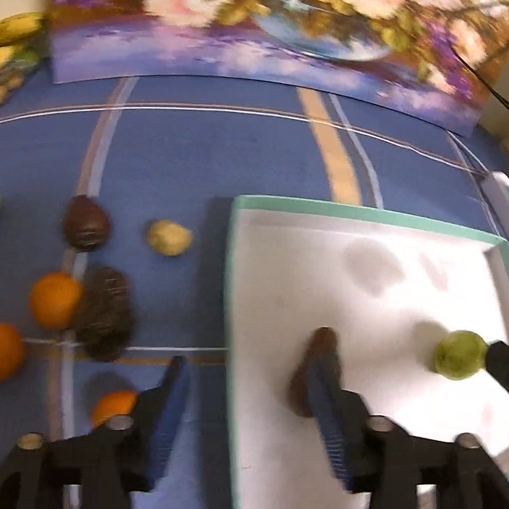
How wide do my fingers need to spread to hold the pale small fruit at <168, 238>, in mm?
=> Something like 22 mm.
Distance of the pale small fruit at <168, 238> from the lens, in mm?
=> Maybe 189 mm.
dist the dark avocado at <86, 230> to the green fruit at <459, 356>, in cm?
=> It's about 26.6 cm.
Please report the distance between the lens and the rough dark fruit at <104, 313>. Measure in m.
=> 0.156 m or so.
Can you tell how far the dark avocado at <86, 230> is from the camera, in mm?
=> Estimated at 176 mm.
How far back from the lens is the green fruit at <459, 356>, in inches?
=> Close to 6.9 in.
